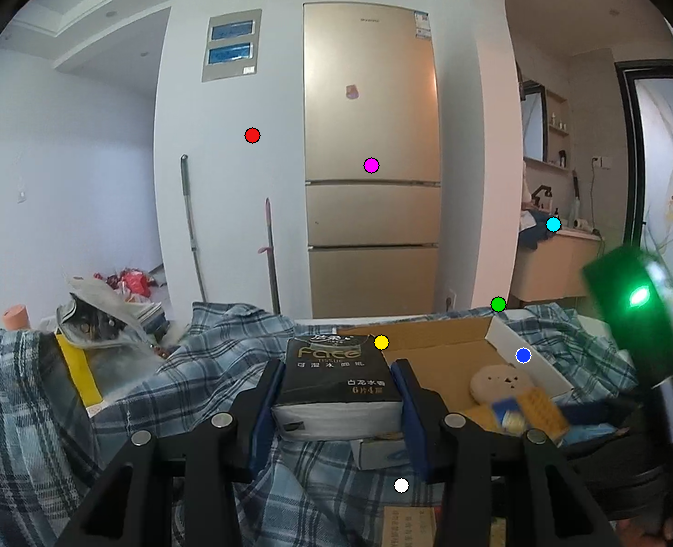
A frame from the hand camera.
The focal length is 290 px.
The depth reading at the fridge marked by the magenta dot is 100.8 cm.
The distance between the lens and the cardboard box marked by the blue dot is 29.9 cm.
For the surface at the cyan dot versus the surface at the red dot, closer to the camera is the surface at the cyan dot.
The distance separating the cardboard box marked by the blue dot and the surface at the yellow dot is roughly 19.6 cm.
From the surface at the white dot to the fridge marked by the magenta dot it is 101.3 cm.
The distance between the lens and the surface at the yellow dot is 36.3 cm.
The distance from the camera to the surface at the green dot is 132.6 cm.
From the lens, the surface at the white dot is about 17.7 cm away.
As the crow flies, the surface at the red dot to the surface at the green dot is 161.1 cm.
